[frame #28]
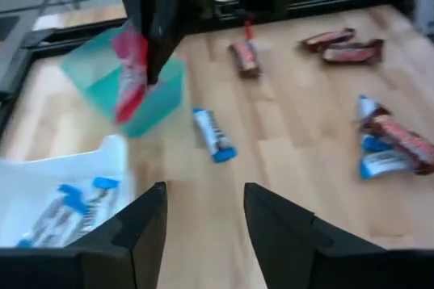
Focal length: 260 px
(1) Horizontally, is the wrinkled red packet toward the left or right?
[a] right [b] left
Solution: [b] left
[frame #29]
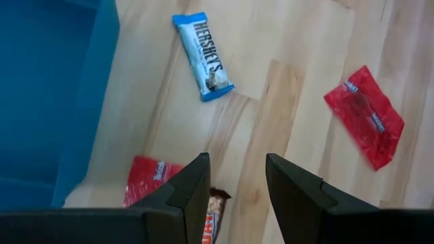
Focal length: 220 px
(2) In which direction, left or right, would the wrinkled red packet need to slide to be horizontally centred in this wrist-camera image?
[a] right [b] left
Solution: [b] left
